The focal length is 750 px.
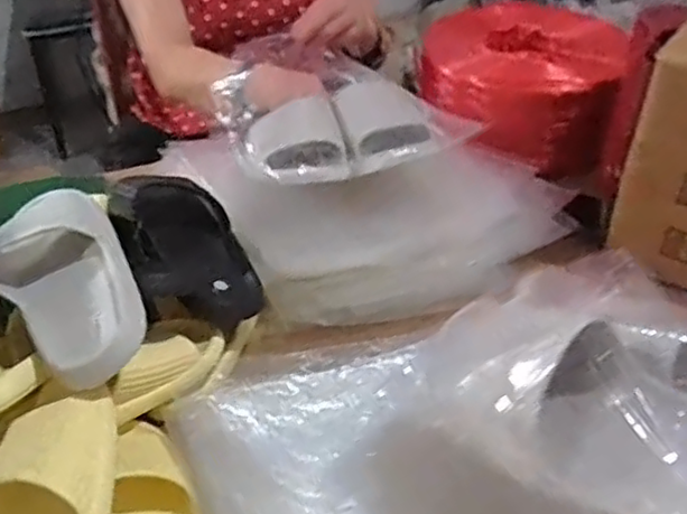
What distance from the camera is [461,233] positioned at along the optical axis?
2.765 feet

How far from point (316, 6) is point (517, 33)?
262 millimetres

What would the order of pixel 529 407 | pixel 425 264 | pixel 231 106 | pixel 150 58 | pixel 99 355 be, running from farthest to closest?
pixel 150 58
pixel 231 106
pixel 425 264
pixel 99 355
pixel 529 407

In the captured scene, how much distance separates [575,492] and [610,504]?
2.1 centimetres

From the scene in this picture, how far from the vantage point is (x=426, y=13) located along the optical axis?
148.3 centimetres

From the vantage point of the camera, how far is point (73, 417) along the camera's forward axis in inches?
21.38

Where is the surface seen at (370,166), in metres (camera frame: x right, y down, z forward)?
(0.026, -0.093, 0.840)

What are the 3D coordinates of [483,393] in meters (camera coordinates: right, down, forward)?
(0.090, 0.092, 0.495)

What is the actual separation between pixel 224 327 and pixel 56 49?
5.260 feet

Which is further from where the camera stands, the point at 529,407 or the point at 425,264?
the point at 425,264

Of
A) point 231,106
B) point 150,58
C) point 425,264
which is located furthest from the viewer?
point 150,58

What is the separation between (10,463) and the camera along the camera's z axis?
1.670 feet

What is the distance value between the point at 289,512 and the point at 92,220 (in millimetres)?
304

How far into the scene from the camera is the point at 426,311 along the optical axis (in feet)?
2.550

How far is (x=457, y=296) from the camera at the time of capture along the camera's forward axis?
78.3cm

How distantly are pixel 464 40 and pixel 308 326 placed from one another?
18.78 inches

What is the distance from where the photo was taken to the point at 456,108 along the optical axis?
1005 mm

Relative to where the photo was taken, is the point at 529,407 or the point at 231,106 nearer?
the point at 529,407

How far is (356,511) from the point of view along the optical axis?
0.575 meters

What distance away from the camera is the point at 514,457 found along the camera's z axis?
48.0cm

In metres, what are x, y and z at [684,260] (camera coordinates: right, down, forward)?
(0.338, 0.009, 0.793)

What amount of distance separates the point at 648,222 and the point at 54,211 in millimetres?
582
